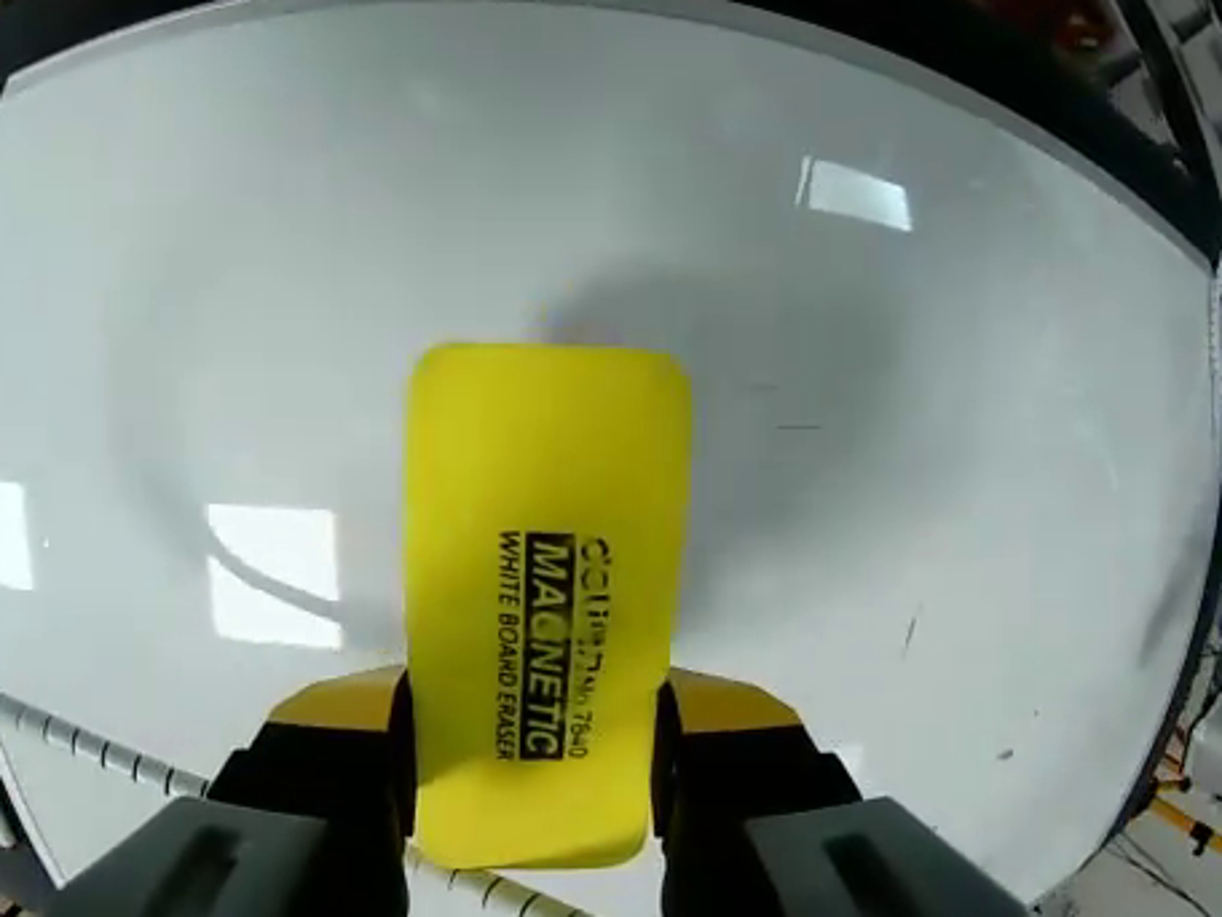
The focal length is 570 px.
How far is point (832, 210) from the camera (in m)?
0.169
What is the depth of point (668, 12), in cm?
16.2
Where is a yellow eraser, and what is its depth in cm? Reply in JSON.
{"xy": [548, 526], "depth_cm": 8.7}
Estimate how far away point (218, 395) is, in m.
0.165
